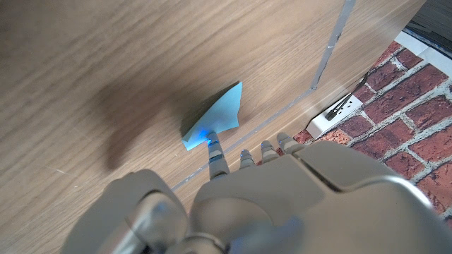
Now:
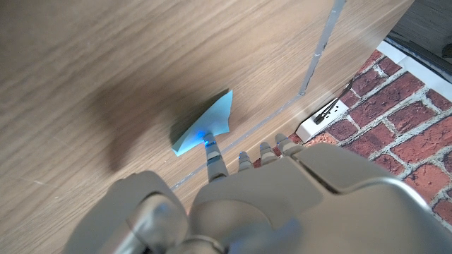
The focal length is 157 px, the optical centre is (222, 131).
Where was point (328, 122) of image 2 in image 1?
[341, 118]
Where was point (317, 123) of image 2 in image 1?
[329, 119]
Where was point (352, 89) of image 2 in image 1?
[366, 83]
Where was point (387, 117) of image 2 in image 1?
[405, 113]
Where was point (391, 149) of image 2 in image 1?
[410, 146]
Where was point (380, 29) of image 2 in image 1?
[399, 18]
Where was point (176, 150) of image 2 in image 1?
[187, 144]
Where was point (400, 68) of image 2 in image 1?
[421, 60]
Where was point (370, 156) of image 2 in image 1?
[386, 153]
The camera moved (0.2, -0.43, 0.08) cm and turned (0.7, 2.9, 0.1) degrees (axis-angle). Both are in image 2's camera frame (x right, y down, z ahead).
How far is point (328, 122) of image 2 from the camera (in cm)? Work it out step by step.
In image 1: (341, 118)
Lens distortion: small
Corrected for the turn = (341, 118) rotated by (-0.7, -2.9, -0.1) degrees = (329, 120)
Disparity in y = 120 - 122 = -2 px, too small to triangulate
Depth by eye: about 49.4 cm
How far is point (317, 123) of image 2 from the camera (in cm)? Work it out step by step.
In image 1: (329, 119)
Lens distortion: small
Corrected for the turn = (329, 119) rotated by (-0.7, -2.9, -0.1) degrees = (318, 121)
Disparity in y = 121 - 123 = -2 px, too small to triangulate
Depth by eye: about 48.3 cm
